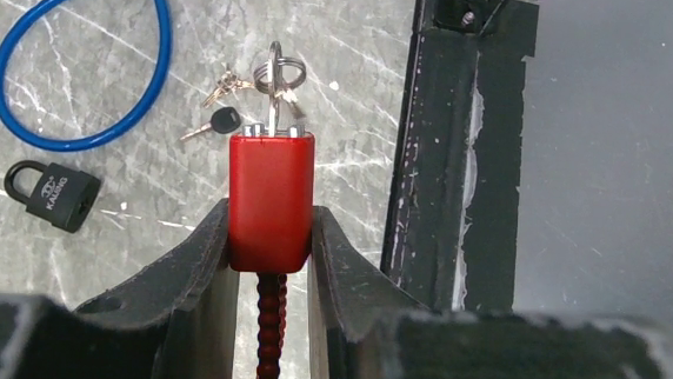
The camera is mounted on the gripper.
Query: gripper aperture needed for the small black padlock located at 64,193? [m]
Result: 0.051 meters
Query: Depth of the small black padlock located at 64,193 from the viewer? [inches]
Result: 18.6 inches
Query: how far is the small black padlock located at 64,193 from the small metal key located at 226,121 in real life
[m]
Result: 0.168 meters
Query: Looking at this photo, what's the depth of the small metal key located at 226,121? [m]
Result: 0.519 meters
